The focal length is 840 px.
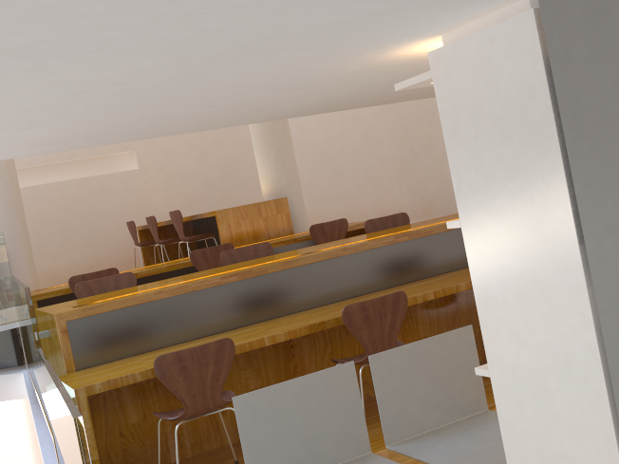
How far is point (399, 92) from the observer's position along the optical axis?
110 inches

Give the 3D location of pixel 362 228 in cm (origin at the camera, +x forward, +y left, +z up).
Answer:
(790, -50, 4)

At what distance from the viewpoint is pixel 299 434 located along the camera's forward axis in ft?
9.41

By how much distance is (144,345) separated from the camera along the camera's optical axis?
15.1 feet

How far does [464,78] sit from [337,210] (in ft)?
31.8

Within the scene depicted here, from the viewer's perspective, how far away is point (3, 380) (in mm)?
7211

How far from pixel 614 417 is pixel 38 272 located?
10.2 meters

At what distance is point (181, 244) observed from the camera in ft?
36.7

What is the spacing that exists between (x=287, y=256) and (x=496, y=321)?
141 inches

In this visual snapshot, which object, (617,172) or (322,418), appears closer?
(617,172)

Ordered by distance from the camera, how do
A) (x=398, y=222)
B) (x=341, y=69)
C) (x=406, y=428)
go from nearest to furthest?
(x=341, y=69) < (x=406, y=428) < (x=398, y=222)

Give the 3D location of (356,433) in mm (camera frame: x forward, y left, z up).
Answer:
(2959, -165, -699)

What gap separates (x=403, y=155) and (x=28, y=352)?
512cm

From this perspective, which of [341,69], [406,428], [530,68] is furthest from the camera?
[406,428]

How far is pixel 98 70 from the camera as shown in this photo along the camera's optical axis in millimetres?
1449

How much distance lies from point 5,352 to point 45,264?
142 inches

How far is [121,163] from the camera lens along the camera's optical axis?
11650mm

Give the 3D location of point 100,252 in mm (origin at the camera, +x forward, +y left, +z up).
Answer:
(11264, 2768, -272)

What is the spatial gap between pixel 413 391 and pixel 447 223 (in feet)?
4.46

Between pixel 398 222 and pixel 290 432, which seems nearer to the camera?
pixel 290 432

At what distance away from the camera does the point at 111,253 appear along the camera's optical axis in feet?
37.2

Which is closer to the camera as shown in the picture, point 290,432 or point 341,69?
point 341,69

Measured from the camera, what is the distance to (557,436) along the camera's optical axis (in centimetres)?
165
